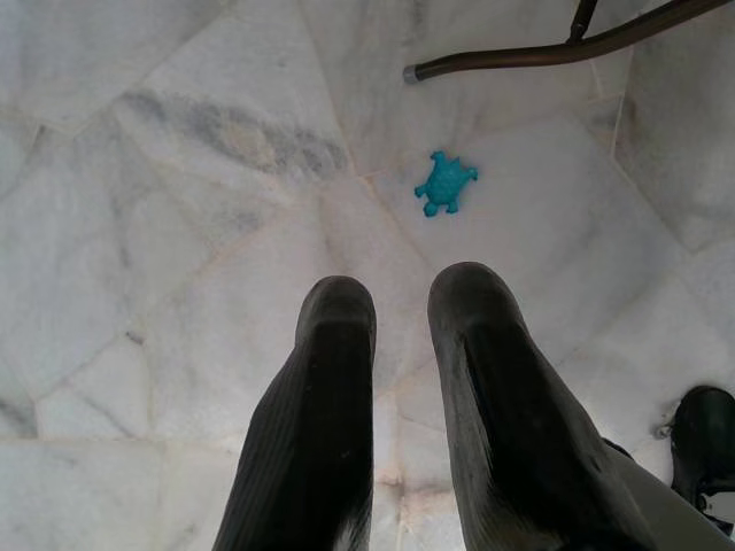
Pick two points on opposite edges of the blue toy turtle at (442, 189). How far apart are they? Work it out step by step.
Actual span ≈ 9.4 cm
Edges: (429, 217), (459, 157)
Apparent span = √((459 - 429)² + (217 - 157)²) = 67 px
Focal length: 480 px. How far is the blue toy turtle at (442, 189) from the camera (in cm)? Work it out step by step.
Distance = focal length · actual span / apparent span = 480 · 9.4 / 67 = 67.3 cm
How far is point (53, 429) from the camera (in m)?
0.798
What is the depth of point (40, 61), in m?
0.846
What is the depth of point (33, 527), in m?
0.804
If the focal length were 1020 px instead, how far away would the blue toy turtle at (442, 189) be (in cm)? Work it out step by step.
Distance = focal length · actual span / apparent span = 1020 · 9.4 / 67 = 143.1 cm
